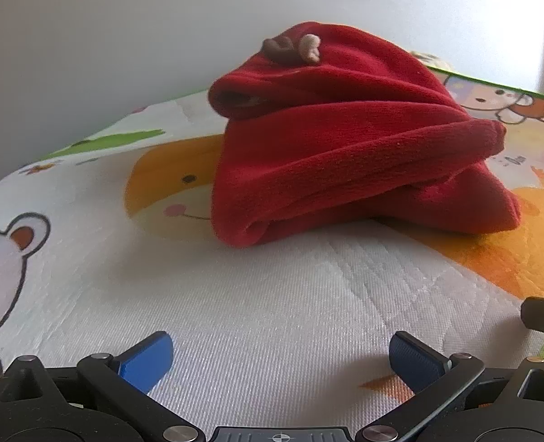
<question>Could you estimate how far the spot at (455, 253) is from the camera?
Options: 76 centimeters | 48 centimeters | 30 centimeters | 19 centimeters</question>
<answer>19 centimeters</answer>
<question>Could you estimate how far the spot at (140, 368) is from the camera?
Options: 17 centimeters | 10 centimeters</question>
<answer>10 centimeters</answer>
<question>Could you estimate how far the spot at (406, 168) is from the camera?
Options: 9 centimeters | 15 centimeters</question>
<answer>15 centimeters</answer>
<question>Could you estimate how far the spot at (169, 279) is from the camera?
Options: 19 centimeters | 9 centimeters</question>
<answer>19 centimeters</answer>
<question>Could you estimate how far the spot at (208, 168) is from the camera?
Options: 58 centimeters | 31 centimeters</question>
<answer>31 centimeters</answer>
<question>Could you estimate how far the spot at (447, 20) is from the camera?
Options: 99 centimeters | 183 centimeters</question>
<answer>99 centimeters</answer>
